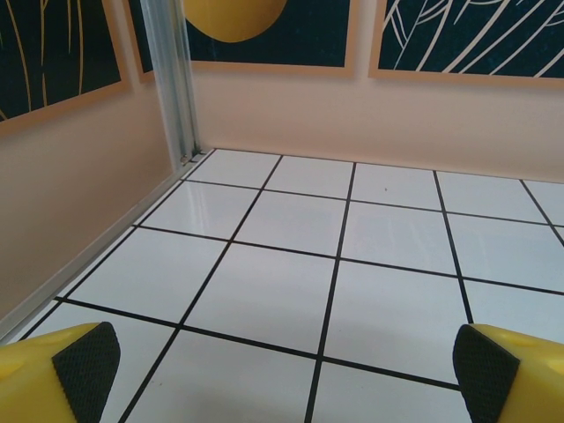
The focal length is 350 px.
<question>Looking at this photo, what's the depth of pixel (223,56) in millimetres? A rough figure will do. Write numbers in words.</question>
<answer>four hundred seventy-four millimetres</answer>
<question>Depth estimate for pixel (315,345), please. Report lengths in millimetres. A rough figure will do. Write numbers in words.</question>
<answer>two hundred thirty millimetres</answer>
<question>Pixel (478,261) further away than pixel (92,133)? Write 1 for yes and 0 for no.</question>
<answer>0</answer>
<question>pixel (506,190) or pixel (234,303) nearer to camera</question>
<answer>pixel (234,303)</answer>
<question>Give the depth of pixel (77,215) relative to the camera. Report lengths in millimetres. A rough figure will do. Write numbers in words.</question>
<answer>three hundred fifty-three millimetres</answer>
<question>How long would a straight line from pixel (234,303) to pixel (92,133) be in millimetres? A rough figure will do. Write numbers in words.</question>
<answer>two hundred fifty-three millimetres</answer>
